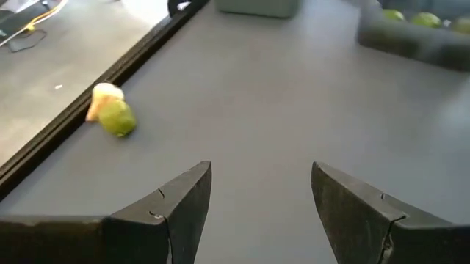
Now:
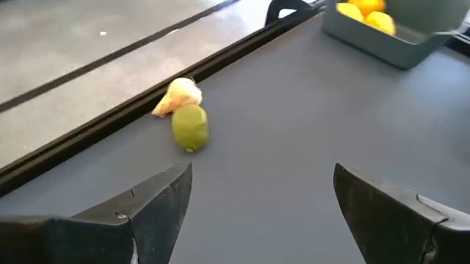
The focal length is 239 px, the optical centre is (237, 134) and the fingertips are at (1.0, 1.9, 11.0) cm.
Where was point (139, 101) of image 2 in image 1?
[73, 113]
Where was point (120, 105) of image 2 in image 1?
[57, 121]
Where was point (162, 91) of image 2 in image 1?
[90, 100]
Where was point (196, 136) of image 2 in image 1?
[119, 121]
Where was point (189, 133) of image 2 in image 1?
[114, 120]
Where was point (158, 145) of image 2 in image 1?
[98, 141]
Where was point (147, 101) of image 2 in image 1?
[79, 111]
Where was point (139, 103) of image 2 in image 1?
[74, 114]
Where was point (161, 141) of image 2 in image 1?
[100, 138]
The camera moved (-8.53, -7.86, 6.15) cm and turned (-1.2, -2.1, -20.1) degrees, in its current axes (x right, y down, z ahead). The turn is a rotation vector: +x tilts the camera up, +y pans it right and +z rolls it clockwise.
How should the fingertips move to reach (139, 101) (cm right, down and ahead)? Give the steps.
Match in image 1: (73, 113)
Lens distortion: small
Without the rotation = (73, 113) rotated by (1.2, 2.1, 20.1) degrees = (102, 56)
Parallax in y = 56 - 101 = -45 px
Pixels from centre = 56 - 134 = -78 px
Depth = (focal length × move down - pixels from centre × move ahead) / parallax = (239 × (-7.86) - (-78) × 6.15) / (-45) = (-1878.54 - (-479.7)) / (-45) = -1398.84 / (-45) = 31.1 cm
Right of the camera = (x - centre x) × depth / focal length = (139 - 237) × 31.1 / 239 = -12.8 cm
Down from the camera = (y - centre y) × depth / focal length = (101 - 134) × 31.1 / 239 = -4.3 cm
From the fingertips = (right, down, depth) - fingertips = (-12.8, -4.3, 31.1) - (1.0, 1.9, 11.0) = (-13.8, -6.2, 20.1) cm
Would the fingertips close on that exact spot? no
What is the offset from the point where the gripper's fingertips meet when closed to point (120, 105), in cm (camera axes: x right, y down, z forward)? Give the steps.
Match in image 1: (57, 121)
Lens distortion: small
Without the rotation = (57, 121) rotated by (1.2, 2.1, 20.1) degrees = (85, 58)
Parallax in y = 58 - 105 = -47 px
Pixels from centre = 58 - 134 = -76 px
Depth = (focal length × move down - pixels from centre × move ahead) / parallax = (239 × (-7.86) - (-76) × 6.15) / (-47) = (-1878.54 - (-467.4)) / (-47) = -1411.14 / (-47) = 30.0 cm
Right of the camera = (x - centre x) × depth / focal length = (120 - 237) × 30.0 / 239 = -14.7 cm
Down from the camera = (y - centre y) × depth / focal length = (105 - 134) × 30.0 / 239 = -3.6 cm
From the fingertips = (right, down, depth) - fingertips = (-14.7, -3.6, 30.0) - (1.0, 1.9, 11.0) = (-15.7, -5.5, 19.0) cm
Would the fingertips close on that exact spot? no
